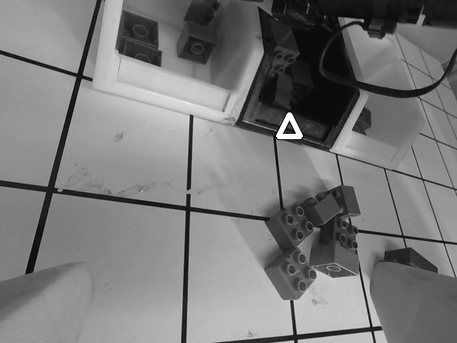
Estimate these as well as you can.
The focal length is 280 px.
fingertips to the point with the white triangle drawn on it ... 21.3 cm
